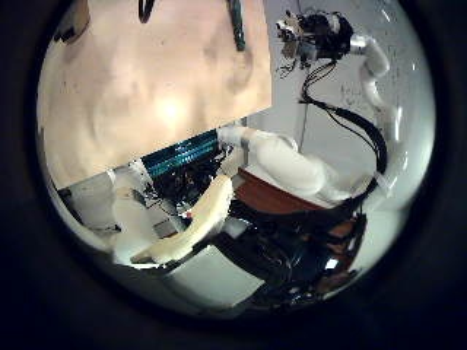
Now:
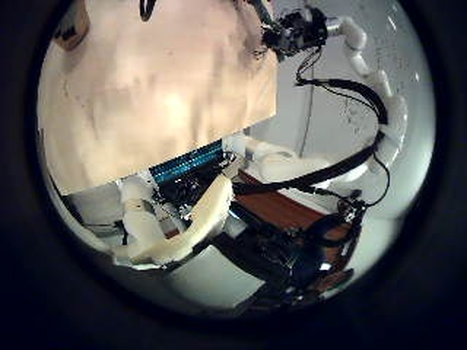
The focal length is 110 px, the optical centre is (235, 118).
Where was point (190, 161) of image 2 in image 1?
[184, 153]
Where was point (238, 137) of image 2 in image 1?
[234, 127]
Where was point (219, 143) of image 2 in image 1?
[214, 134]
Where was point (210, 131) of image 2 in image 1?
[204, 122]
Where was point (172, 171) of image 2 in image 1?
[166, 163]
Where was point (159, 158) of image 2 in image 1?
[152, 147]
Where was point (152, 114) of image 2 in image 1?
[146, 103]
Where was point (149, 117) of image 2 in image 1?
[143, 106]
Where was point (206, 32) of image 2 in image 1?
[198, 27]
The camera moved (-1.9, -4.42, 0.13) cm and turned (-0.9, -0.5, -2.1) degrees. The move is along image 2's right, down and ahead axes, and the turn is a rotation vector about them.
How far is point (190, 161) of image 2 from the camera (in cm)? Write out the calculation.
Match in image 1: (184, 153)
Lens distortion: small
With the camera's turn undone = (184, 153) rotated by (0.9, 0.5, 2.1) degrees = (184, 149)
Shift in y = 149 - 161 = -12 px
Pixels from centre = 149 - 118 = 31 px
Depth = (focal length * move down - pixels from centre * move ahead) / shift = (110 * (-4.42) - 31 * 0.13) / (-12) = (-486.2 - 4.03) / (-12) = -490.23 / (-12) = 40.9 cm
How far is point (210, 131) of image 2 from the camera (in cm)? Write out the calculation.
Match in image 1: (204, 122)
Lens distortion: small
With the camera's turn undone = (204, 122) rotated by (0.9, 0.5, 2.1) degrees = (205, 119)
Shift in y = 119 - 131 = -12 px
Pixels from centre = 119 - 118 = 1 px
Depth = (focal length * move down - pixels from centre * move ahead) / shift = (110 * (-4.42) - 1 * 0.13) / (-12) = (-486.2 - 0.13) / (-12) = -486.33 / (-12) = 40.5 cm
